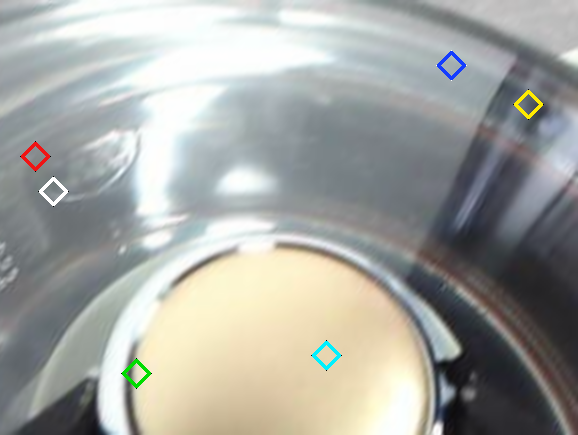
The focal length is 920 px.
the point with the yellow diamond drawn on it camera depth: 0.19m.
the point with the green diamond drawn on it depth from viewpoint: 0.11m.
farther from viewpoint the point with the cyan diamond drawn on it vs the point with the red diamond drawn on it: The point with the red diamond drawn on it.
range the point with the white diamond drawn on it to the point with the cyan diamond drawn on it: 0.10m.
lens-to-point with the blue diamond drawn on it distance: 0.19m.
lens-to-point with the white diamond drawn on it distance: 0.19m.
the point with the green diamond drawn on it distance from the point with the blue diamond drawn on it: 0.11m.
